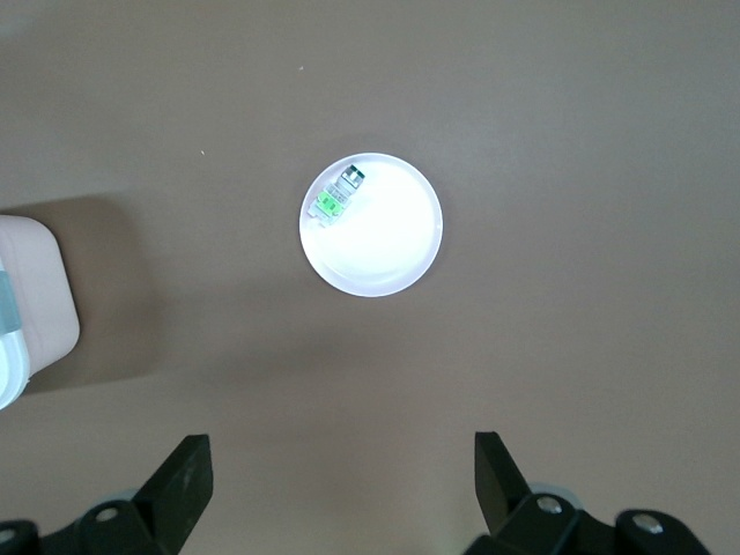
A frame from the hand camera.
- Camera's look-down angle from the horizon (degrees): 81
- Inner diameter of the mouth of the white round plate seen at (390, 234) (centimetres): 17
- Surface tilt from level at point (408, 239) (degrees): 4
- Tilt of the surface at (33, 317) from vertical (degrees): 14
